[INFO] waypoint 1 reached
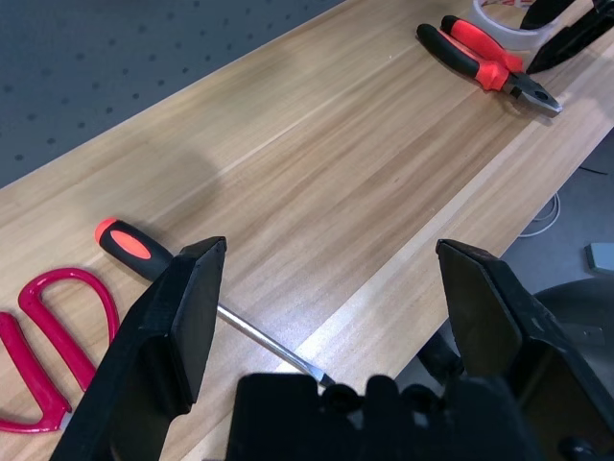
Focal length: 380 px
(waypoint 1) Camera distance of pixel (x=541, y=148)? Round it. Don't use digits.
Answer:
twelve inches
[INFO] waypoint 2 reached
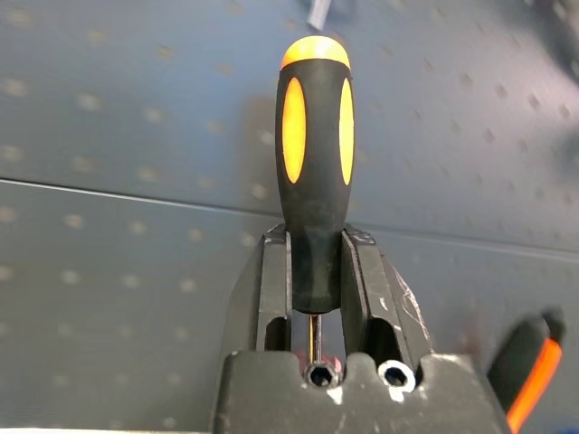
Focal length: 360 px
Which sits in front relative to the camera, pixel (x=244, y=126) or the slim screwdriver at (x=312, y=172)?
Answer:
the slim screwdriver at (x=312, y=172)
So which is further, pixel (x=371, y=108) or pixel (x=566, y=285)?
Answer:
pixel (x=566, y=285)
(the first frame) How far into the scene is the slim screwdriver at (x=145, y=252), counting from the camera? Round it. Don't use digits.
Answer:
nine inches
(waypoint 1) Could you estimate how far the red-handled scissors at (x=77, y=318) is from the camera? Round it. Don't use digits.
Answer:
nine inches
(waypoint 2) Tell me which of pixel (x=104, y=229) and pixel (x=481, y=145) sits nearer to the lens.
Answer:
pixel (x=104, y=229)
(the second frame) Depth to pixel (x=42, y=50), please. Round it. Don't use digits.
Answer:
five inches
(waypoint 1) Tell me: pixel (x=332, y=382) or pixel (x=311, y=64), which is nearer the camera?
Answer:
pixel (x=332, y=382)
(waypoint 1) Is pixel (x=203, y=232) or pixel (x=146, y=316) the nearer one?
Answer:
pixel (x=146, y=316)
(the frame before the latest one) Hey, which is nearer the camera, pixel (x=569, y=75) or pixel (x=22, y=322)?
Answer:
pixel (x=22, y=322)
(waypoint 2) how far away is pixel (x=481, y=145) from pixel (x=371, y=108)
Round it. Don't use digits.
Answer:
three inches
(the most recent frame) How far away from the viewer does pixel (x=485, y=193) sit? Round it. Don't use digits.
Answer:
eight inches
